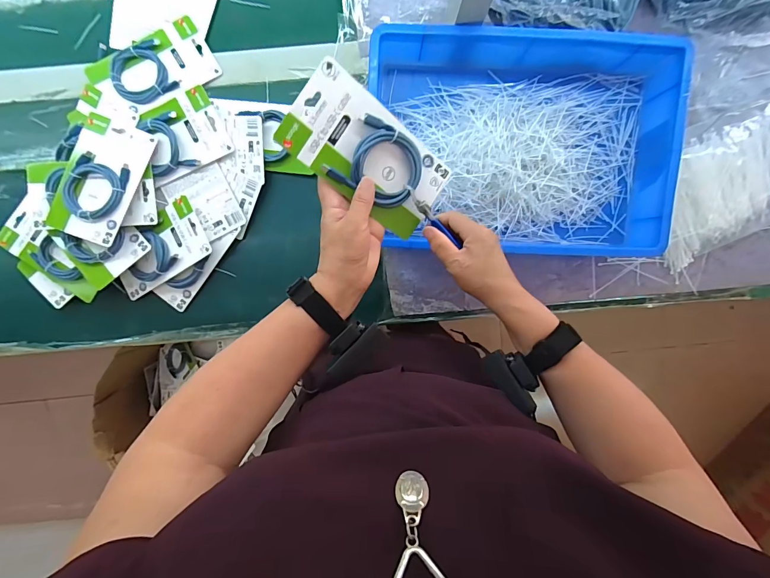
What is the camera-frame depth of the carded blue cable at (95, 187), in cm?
52.6
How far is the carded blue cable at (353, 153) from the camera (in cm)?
38.0
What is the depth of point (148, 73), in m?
0.534
